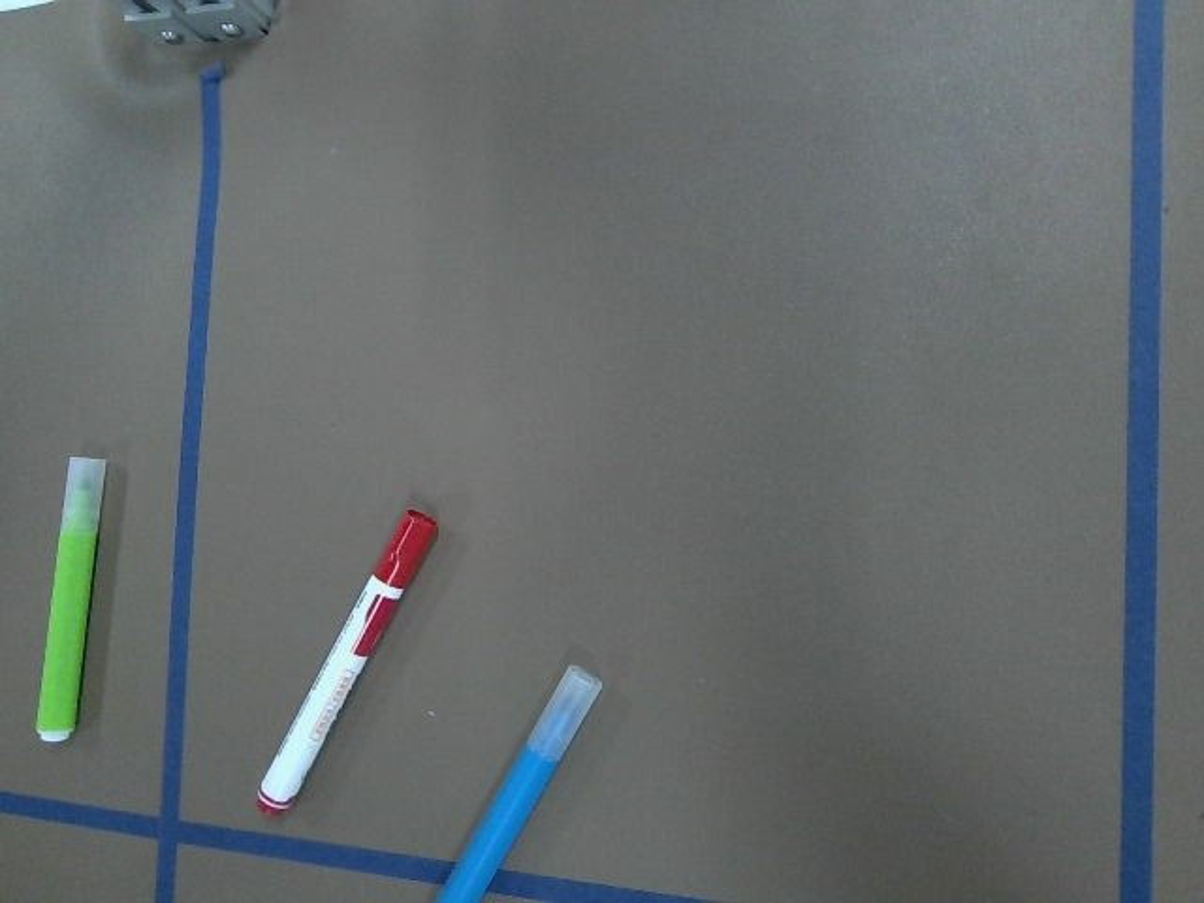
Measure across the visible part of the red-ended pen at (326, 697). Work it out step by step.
Physical size ≈ 14.5 cm
Endpoints: (265, 812), (425, 514)
Size in pixels = √((425 - 265)² + (812 - 514)²) = 338 px
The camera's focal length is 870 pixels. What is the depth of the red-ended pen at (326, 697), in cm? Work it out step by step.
Distance = focal length · physical size / size in pixels = 870 · 14.5 / 338 = 37.3 cm
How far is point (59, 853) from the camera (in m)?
0.41
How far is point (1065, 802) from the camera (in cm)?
30.9
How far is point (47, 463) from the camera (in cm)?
42.7
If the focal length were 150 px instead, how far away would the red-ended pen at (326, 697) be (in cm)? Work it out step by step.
Distance = focal length · physical size / size in pixels = 150 · 14.5 / 338 = 6.4 cm
